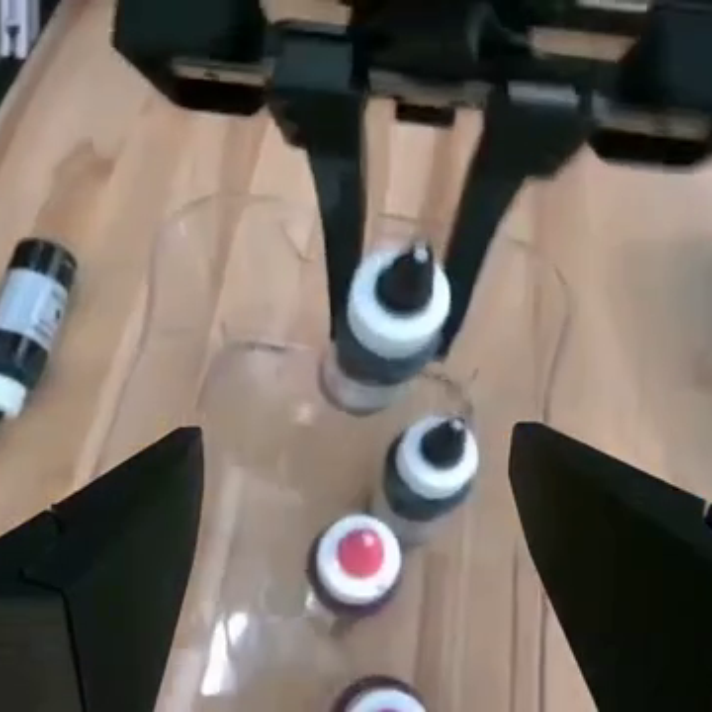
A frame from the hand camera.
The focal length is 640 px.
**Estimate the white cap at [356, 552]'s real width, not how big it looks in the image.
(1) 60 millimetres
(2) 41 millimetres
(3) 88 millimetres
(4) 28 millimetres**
4

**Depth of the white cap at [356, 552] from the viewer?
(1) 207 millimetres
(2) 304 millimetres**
1

